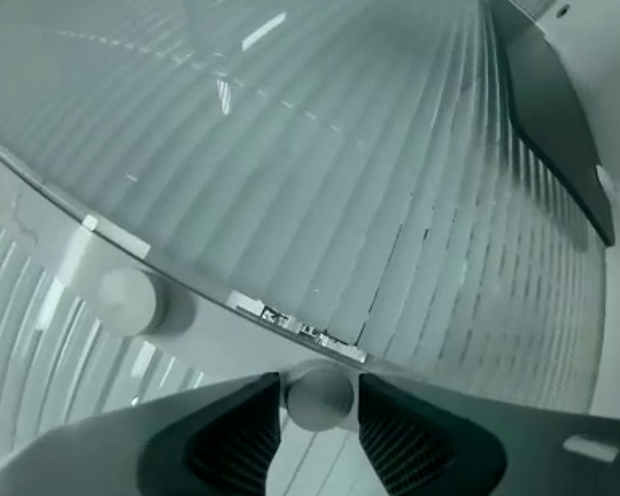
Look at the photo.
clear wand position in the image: not in this picture
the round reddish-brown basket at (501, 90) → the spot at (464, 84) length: no round reddish-brown basket in this image
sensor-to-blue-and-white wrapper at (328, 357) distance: not found
